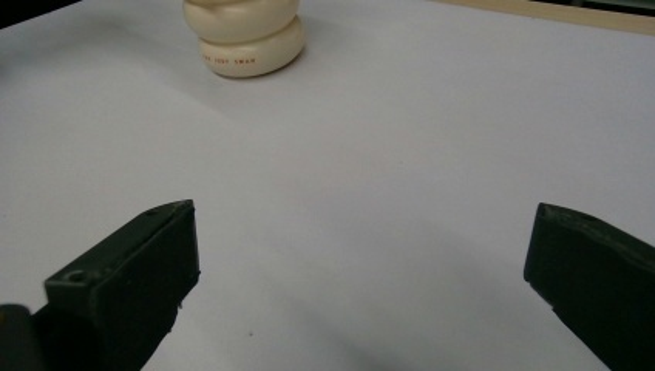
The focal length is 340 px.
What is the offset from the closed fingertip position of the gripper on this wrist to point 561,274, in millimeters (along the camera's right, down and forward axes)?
(41, 12, -42)

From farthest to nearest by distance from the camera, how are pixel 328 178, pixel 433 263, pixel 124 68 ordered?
pixel 124 68, pixel 328 178, pixel 433 263

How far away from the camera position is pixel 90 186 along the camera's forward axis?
0.787 feet

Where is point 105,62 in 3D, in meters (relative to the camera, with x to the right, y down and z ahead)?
(-0.245, -0.136, 0.369)

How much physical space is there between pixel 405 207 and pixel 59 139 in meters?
0.288

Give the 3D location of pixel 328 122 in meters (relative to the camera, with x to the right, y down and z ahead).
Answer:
(0.001, -0.048, 0.257)

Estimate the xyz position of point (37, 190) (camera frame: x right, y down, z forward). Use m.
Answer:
(-0.211, 0.004, 0.243)

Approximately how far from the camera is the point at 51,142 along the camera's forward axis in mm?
279

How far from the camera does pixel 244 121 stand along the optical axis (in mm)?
270

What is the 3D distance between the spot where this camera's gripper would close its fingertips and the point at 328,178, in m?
0.108

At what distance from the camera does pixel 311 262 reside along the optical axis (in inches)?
7.12

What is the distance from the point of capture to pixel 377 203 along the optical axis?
0.202 m

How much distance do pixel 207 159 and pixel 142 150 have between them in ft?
0.193

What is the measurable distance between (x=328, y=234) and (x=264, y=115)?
0.419 feet

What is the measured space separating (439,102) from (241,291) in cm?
19.7

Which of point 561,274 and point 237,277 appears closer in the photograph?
point 561,274

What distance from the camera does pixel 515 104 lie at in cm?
24.9

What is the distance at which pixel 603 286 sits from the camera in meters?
0.062

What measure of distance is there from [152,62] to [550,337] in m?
0.406

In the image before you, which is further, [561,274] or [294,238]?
[294,238]

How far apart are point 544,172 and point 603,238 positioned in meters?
0.163

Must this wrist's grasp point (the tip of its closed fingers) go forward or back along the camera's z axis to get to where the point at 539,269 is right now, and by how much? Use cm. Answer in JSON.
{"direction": "back", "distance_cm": 3.7}

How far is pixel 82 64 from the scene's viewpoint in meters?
0.371

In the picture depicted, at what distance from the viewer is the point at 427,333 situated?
15.0 centimetres

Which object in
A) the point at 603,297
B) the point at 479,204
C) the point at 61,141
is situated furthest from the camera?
the point at 61,141

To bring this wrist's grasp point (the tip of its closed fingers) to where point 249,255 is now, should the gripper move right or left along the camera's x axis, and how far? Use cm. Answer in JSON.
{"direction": "left", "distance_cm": 5.2}

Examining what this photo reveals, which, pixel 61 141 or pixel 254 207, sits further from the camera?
pixel 61 141
